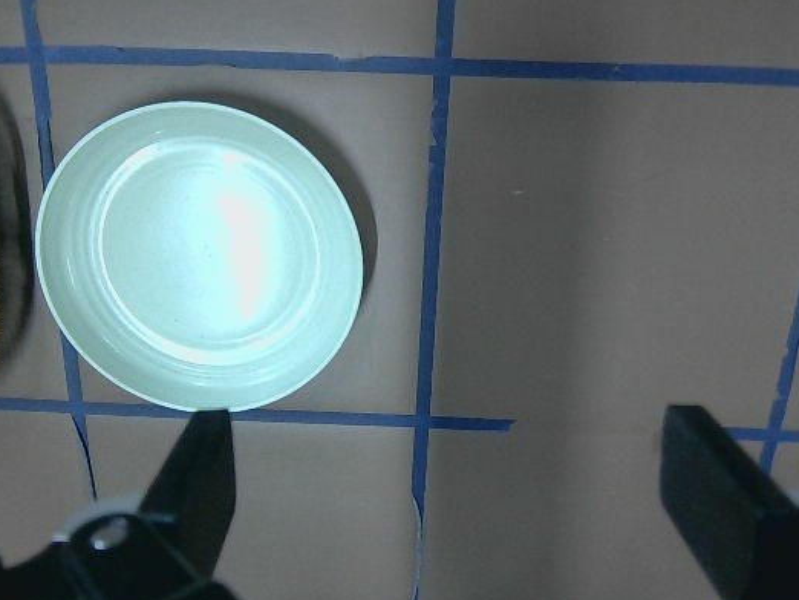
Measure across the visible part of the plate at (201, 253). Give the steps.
Actual size: about 19.3 cm
Opposite edges: (37, 255), (360, 255)
Size in the image = 360 - 37 = 323 px
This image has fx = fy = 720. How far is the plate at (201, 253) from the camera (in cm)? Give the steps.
Distance from the camera = focal length * actual size / size in the image = 720 * 19.3 / 323 = 43.0 cm
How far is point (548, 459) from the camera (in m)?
0.493
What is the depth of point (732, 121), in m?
0.418
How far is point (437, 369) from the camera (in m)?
0.472
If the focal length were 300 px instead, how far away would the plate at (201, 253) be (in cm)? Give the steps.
Distance from the camera = focal length * actual size / size in the image = 300 * 19.3 / 323 = 17.9 cm
